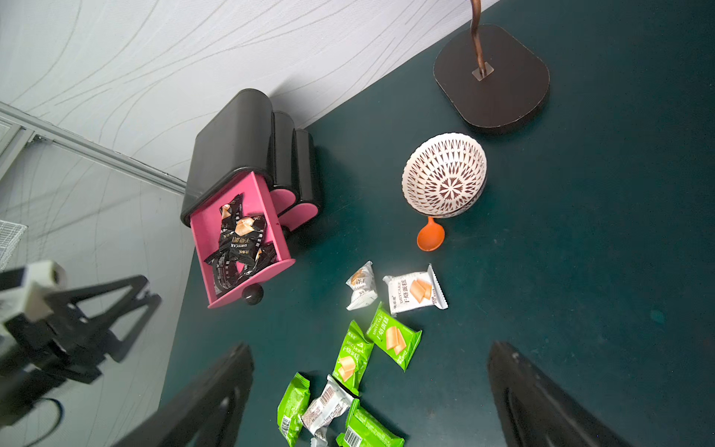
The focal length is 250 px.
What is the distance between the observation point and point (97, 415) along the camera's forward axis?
21.80 inches

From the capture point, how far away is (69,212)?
592mm

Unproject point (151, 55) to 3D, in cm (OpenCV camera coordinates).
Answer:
(-40.6, -29.2, 47.9)

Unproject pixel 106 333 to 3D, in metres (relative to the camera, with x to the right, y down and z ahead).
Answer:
(-0.309, 0.129, 0.301)

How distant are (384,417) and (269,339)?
9.78 inches

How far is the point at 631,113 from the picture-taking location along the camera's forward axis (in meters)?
0.298

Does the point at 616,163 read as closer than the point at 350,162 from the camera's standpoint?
Yes

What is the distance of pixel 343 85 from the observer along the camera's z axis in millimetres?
583

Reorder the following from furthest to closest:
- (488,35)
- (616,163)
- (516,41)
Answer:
1. (488,35)
2. (516,41)
3. (616,163)

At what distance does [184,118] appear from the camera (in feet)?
1.985

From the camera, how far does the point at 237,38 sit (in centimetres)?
47.6

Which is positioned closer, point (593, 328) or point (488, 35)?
point (593, 328)

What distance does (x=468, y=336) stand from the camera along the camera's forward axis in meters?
0.303

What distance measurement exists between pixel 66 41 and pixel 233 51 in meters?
0.276

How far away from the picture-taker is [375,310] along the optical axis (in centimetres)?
37.4

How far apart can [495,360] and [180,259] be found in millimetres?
898

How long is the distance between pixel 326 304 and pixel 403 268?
14.6 centimetres
